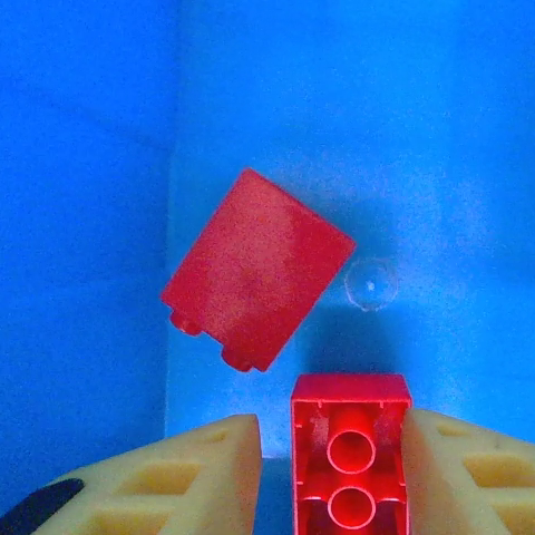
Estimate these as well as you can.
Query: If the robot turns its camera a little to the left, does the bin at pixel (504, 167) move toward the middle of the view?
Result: no
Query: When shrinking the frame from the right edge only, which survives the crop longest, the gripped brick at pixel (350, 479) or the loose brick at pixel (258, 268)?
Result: the loose brick
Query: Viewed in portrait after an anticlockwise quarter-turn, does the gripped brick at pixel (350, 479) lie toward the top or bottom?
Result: top
